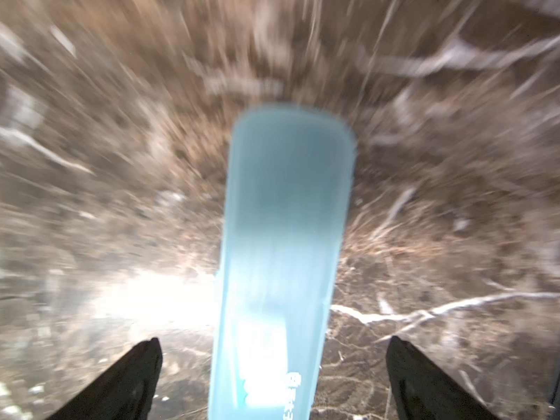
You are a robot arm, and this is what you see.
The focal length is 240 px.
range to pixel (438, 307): 181 millimetres.
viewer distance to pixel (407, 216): 168 millimetres.
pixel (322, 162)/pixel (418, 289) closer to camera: Pixel (322, 162).
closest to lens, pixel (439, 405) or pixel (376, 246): Pixel (439, 405).
